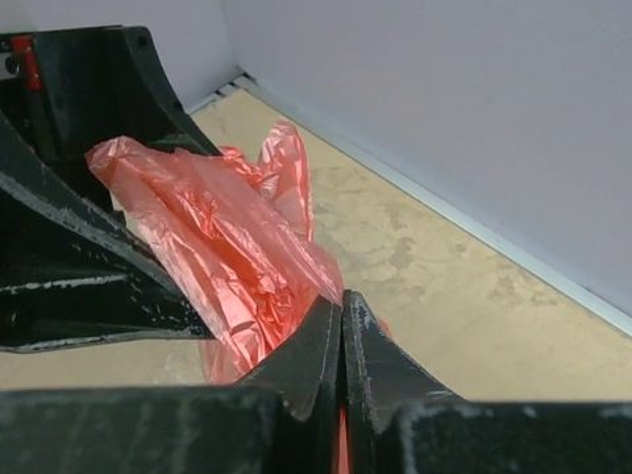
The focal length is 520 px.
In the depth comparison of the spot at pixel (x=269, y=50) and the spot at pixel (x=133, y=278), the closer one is the spot at pixel (x=133, y=278).
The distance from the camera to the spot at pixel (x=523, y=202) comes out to 23.0 inches.
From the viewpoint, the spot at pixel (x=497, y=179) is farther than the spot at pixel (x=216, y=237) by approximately 16.5 inches.
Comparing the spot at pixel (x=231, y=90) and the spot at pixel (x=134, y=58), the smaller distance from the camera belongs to the spot at pixel (x=134, y=58).
